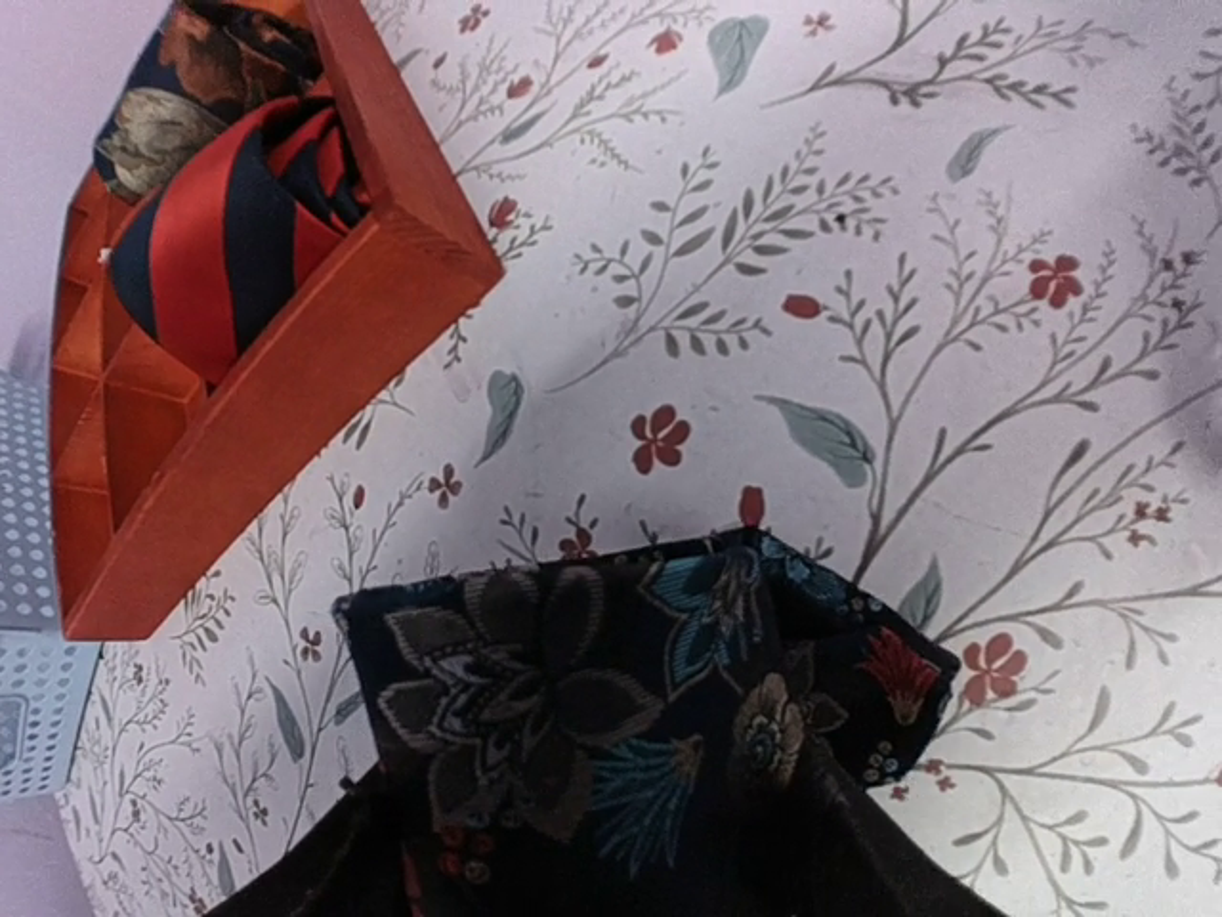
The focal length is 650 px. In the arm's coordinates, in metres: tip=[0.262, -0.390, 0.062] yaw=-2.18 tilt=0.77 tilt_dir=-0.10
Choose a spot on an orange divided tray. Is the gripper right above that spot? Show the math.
Orange divided tray: at (167, 467)
Where the gripper would land: (607, 779)
Gap right in the image ≈ -0.167 m
Gap up in the image ≈ 0.064 m
Image right, in the arm's axes = (cos(yaw), sin(yaw)) = (cos(-2.18), sin(-2.18)) = (-0.572, -0.820)
Image up, in the arm's axes = (-sin(yaw), cos(yaw)) = (0.820, -0.572)
Move = gap right * image right + gap up * image up = -0.167 * (-0.572, -0.820) + 0.064 * (0.820, -0.572) = (0.148, 0.100) m
Goal = tip + move = (0.262, -0.390) + (0.148, 0.100) = (0.410, -0.290) m
Length of the move = sqrt(0.148^2 + 0.100^2) = 0.179 m
Lined up (within 0.02 m)? 0.179 >= 0.02, so no
